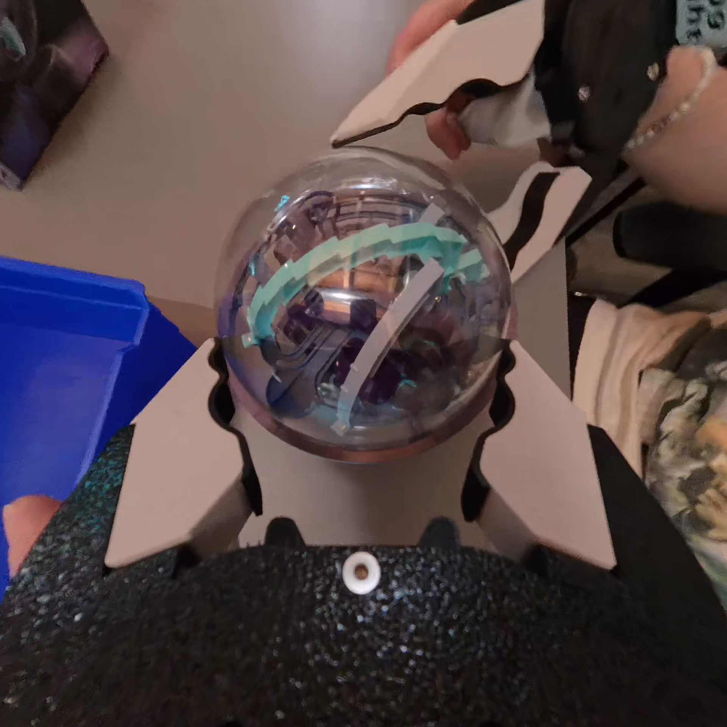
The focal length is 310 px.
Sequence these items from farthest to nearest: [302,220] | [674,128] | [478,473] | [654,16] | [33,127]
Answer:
[33,127], [674,128], [654,16], [302,220], [478,473]

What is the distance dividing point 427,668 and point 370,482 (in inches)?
7.94

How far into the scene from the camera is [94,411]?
0.228 meters

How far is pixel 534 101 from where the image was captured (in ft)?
0.535

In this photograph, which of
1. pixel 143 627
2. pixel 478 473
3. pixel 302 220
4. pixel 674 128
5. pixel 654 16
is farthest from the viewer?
pixel 674 128

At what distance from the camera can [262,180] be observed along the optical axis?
0.282m

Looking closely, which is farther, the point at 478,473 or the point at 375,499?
the point at 375,499

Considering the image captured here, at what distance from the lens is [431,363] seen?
0.393ft

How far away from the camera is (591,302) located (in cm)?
39.0

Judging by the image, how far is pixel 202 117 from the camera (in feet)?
0.949

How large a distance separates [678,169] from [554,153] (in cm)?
16.1

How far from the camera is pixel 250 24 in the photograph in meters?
0.317

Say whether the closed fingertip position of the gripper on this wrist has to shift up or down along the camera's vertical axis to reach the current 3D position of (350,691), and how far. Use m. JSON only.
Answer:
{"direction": "down", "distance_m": 0.056}

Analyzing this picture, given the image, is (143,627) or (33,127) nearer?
(143,627)

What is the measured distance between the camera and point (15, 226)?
0.253 m

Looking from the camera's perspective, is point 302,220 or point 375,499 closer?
point 302,220

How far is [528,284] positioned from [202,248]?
0.293 meters

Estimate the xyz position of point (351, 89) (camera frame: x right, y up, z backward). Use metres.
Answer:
(-0.012, 0.279, -0.311)

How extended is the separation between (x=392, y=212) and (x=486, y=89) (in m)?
0.089

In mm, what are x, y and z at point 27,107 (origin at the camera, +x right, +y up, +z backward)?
(-272, 207, -247)

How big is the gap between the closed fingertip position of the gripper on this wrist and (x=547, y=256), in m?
0.238

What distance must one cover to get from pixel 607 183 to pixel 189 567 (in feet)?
0.860

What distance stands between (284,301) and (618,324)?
395mm

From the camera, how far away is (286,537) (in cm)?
5.8

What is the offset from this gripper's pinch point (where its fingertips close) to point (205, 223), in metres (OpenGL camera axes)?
(-0.139, 0.109, -0.115)

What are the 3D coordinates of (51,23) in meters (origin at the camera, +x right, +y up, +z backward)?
(-0.251, 0.273, -0.245)

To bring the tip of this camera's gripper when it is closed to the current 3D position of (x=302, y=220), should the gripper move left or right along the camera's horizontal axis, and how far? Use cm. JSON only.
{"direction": "left", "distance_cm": 2.3}
